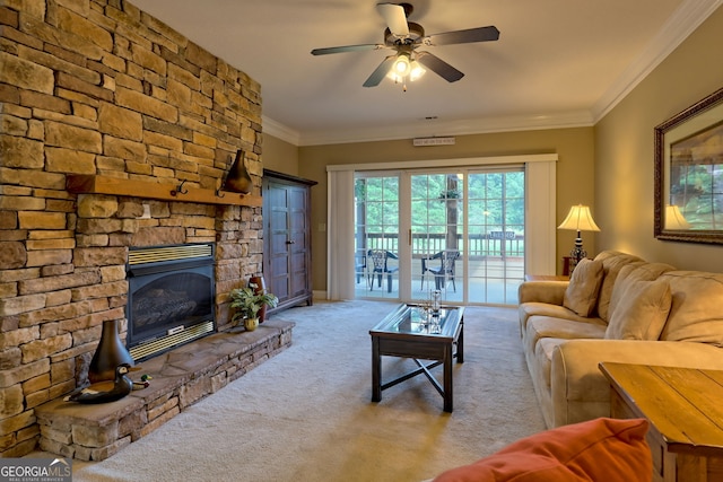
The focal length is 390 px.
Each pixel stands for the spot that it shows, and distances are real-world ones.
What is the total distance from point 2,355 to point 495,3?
3.49 m

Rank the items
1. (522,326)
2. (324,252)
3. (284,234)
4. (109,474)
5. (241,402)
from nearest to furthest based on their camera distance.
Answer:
(109,474), (241,402), (522,326), (284,234), (324,252)

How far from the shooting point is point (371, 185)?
604cm

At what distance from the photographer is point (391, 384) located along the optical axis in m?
2.71

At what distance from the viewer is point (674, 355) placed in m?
1.73

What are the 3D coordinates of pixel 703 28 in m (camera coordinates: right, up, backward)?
(2.20, 1.37, -2.48)

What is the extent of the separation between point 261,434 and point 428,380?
1.31 metres

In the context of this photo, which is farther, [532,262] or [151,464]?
[532,262]

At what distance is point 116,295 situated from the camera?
2.49 m

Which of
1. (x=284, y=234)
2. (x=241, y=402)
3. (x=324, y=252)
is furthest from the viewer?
(x=324, y=252)

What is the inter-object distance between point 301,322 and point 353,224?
1.92 m

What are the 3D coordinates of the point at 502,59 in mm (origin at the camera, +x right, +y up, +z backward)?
(1242, 1607, -3410)

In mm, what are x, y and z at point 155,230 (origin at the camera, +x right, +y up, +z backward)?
(-1483, 73, -2777)

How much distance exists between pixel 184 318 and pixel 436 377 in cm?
205

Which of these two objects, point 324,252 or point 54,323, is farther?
point 324,252

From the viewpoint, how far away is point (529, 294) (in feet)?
12.1

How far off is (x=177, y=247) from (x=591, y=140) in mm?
4996

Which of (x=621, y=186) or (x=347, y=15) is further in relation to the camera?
(x=621, y=186)

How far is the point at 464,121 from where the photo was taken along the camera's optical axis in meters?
5.34

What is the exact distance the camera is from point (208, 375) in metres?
2.70

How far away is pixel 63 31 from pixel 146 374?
208 centimetres

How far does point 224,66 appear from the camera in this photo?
348cm

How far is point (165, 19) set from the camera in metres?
2.77
